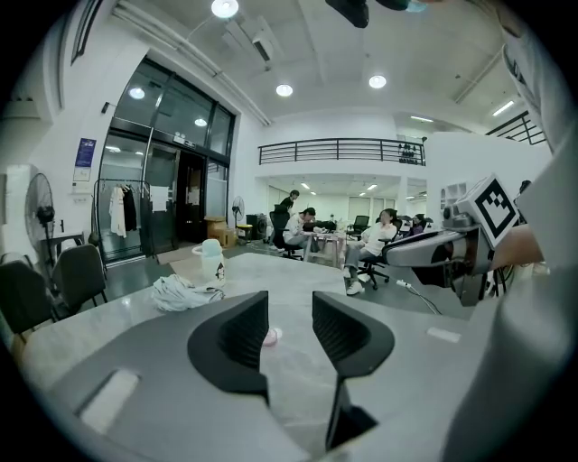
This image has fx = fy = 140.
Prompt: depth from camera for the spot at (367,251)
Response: 1.8m

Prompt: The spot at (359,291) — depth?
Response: 1.6m

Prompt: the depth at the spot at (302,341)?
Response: 0.3m

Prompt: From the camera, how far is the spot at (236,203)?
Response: 4.0m

